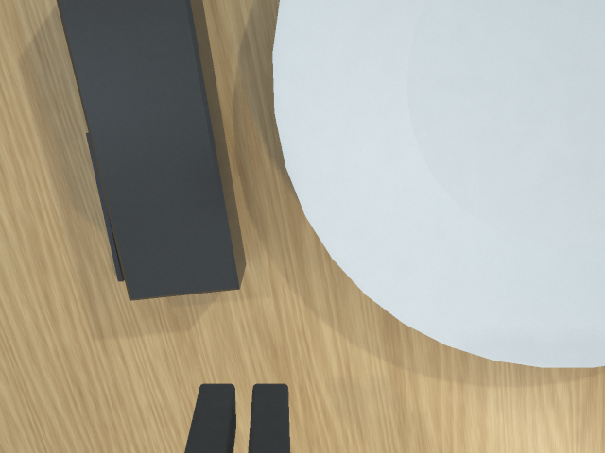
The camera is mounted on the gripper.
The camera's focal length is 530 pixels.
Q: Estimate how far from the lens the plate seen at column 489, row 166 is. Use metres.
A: approx. 0.231 metres
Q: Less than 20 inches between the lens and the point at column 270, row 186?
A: yep
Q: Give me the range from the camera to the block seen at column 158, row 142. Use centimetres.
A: approx. 20.0 centimetres
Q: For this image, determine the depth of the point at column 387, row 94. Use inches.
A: approx. 8.6 inches
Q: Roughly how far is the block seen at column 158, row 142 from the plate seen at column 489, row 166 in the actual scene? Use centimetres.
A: approx. 13.7 centimetres
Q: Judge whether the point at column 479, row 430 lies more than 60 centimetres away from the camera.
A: nope
